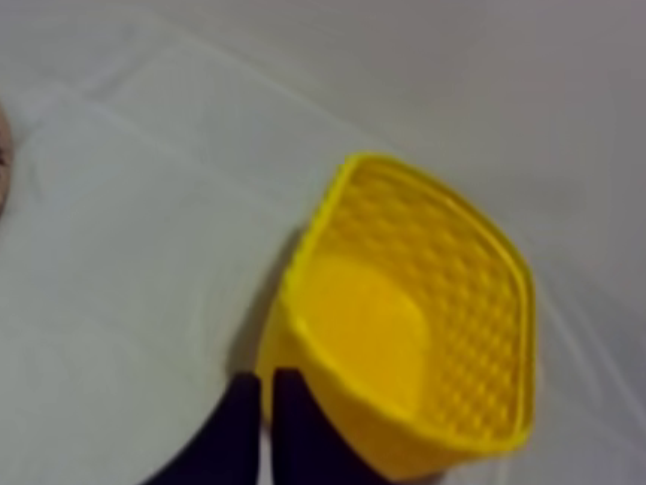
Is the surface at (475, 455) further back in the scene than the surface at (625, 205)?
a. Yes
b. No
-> b.
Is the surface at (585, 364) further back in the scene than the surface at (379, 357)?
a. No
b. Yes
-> b.
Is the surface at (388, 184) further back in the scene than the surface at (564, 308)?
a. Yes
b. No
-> b.
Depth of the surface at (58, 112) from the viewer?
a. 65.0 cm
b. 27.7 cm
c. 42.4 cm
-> c.
